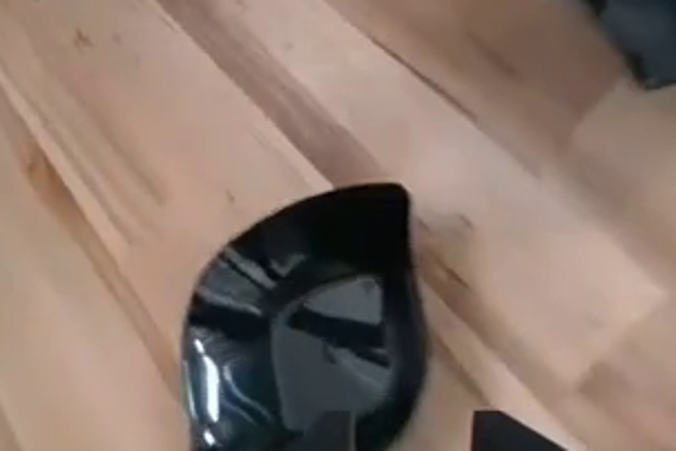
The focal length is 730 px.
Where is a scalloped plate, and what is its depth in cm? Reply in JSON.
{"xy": [304, 347], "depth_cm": 19.3}
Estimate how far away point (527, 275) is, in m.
0.202
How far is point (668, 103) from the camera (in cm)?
18.7
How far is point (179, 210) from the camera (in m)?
0.280
